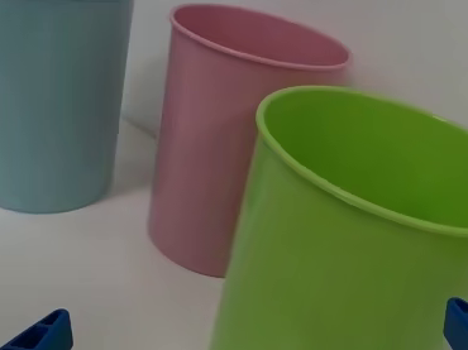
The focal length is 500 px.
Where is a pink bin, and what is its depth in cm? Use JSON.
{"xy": [216, 71], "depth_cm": 37.9}
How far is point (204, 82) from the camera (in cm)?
38.9
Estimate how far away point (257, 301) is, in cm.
28.0
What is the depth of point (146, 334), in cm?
40.1
